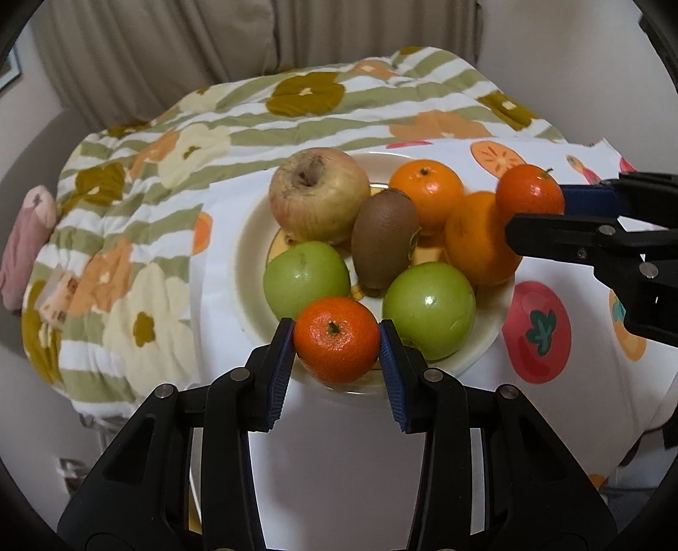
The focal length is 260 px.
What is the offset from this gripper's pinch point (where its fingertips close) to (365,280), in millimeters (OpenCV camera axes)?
(18, -22, 29)

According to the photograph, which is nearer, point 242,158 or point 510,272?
point 510,272

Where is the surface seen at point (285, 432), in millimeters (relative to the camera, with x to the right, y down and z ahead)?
(-32, 110, 137)

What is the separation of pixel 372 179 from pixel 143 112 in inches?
53.90

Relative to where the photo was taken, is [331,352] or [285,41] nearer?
[331,352]

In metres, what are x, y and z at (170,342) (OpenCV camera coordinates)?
(-0.299, 0.149, 0.384)

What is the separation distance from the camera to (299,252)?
0.15 m

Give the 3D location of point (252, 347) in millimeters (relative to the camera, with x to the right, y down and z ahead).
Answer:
(-59, 61, 168)

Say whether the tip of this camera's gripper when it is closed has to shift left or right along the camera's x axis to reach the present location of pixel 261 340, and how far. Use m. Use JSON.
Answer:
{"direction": "left", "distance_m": 0.042}

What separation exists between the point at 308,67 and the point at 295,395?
122.7 cm

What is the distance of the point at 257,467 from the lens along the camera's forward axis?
0.12 meters

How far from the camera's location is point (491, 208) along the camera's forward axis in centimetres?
12.4

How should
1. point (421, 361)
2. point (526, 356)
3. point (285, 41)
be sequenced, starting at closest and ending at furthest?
point (421, 361), point (526, 356), point (285, 41)

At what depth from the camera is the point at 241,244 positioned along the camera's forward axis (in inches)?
7.02

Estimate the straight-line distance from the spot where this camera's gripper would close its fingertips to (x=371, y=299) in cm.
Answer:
5.1

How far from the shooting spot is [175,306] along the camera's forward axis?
415 mm

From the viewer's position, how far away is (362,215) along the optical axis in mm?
145

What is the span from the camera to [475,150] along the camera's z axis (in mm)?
266

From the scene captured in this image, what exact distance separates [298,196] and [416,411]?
133 millimetres

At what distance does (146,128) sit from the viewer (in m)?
0.88

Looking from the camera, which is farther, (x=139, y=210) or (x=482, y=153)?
(x=139, y=210)

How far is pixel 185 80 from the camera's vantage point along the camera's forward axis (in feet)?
2.66

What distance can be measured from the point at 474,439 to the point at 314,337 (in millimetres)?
132

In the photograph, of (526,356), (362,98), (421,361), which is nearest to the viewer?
(421,361)

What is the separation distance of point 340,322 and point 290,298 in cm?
4.6

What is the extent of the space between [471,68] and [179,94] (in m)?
1.27

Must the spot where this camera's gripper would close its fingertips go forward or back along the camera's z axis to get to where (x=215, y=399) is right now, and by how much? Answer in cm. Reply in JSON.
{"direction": "back", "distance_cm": 6.8}
